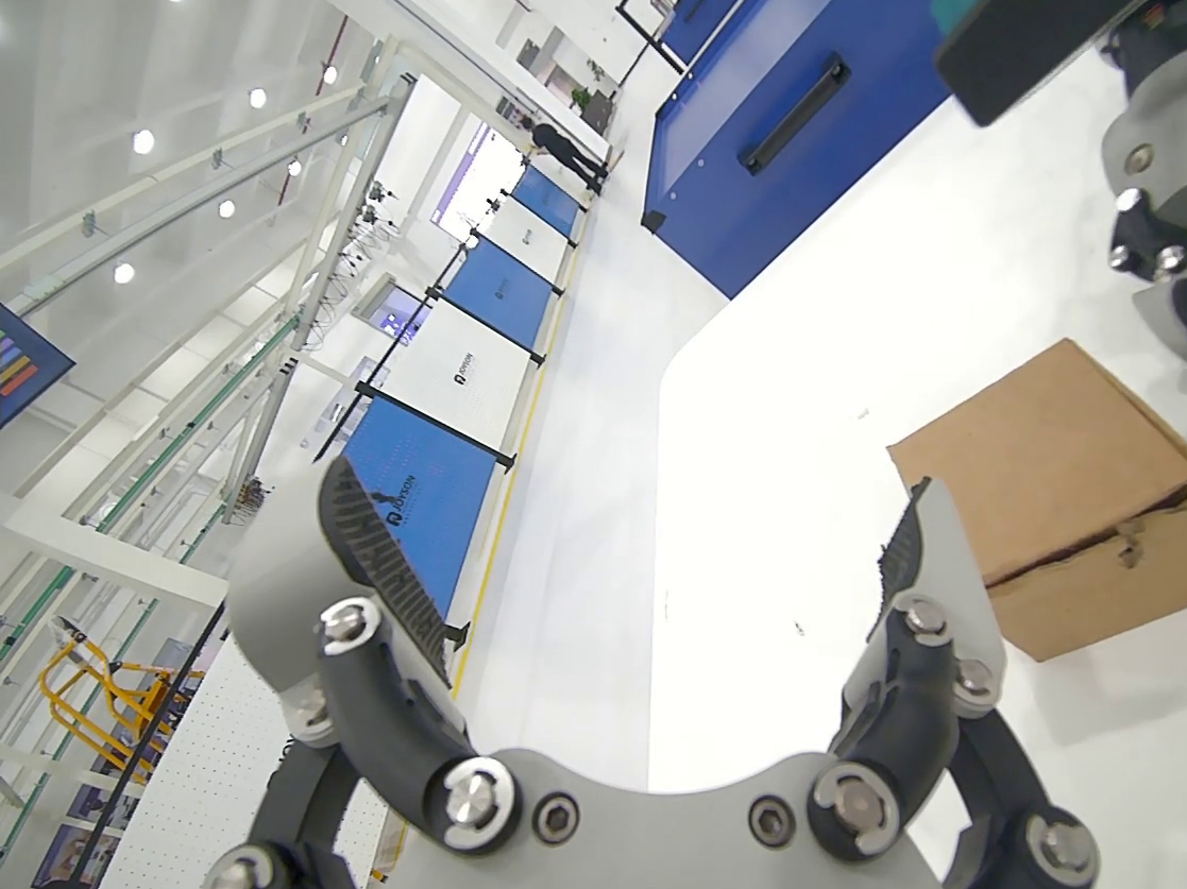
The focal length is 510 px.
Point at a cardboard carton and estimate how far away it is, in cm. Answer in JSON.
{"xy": [1098, 525], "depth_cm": 15.3}
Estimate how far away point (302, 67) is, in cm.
615.9
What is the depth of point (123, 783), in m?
1.715
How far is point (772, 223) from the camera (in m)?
0.617
